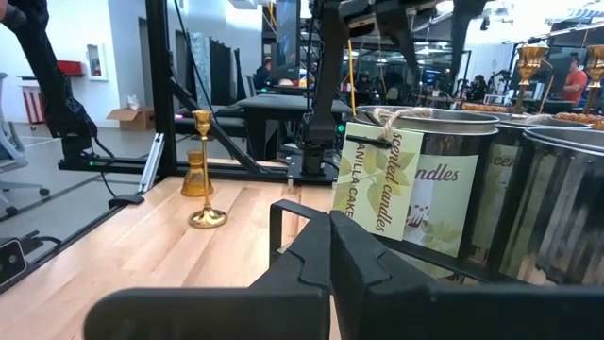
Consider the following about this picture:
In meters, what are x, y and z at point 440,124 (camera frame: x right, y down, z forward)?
(0.063, -0.021, 0.137)

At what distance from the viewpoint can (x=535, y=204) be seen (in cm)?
13.0

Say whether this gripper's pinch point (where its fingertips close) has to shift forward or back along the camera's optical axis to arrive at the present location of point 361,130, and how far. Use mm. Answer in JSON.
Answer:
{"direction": "forward", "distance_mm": 35}

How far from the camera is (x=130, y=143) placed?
3.78 metres

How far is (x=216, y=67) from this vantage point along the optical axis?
5.03 meters

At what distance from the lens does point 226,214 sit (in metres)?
0.58

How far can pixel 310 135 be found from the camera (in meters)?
0.72

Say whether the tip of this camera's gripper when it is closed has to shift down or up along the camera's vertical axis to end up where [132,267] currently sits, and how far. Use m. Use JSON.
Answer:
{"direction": "down", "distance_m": 0.111}

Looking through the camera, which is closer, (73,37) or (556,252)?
(556,252)

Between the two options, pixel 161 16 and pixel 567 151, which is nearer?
pixel 567 151

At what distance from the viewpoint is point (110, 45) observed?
463.2 centimetres

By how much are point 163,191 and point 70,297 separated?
1.114ft

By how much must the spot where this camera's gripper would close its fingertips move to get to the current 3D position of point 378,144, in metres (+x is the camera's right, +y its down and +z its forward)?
(0.026, -0.031, 0.033)

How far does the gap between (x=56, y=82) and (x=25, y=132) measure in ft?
16.33

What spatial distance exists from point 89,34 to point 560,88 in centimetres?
636.4

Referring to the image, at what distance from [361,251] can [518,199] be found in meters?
0.11

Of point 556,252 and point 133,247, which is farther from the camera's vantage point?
point 133,247

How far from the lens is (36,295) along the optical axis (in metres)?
0.35

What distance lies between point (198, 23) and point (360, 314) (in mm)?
5902

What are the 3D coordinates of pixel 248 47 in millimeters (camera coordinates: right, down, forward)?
(-894, -2161, 5330)

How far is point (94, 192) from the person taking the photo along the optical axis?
2616 millimetres

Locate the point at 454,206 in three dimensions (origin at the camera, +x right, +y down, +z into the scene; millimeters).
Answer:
(75, 17, 149)

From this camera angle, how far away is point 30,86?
4.19 m

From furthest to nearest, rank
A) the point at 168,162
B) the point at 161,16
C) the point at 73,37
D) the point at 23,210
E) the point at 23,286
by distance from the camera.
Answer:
1. the point at 73,37
2. the point at 23,210
3. the point at 168,162
4. the point at 161,16
5. the point at 23,286

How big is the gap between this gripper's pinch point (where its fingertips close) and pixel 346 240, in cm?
2.9

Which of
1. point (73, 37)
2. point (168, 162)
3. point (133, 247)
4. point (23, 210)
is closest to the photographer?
point (133, 247)

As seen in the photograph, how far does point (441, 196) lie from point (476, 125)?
0.04m
